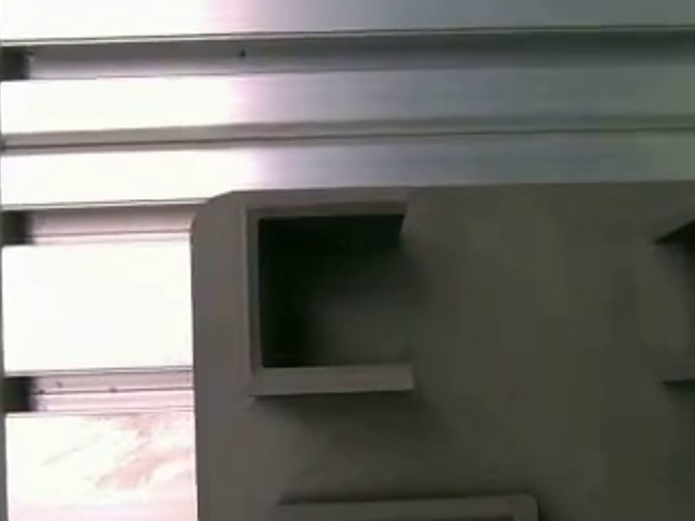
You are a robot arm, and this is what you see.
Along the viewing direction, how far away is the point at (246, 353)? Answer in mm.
152 mm

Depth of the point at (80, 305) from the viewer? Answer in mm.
199 mm

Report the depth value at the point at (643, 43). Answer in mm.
211 mm

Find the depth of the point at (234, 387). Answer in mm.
190 mm

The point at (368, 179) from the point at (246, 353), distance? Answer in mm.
68 mm

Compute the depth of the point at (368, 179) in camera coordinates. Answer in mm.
205 mm

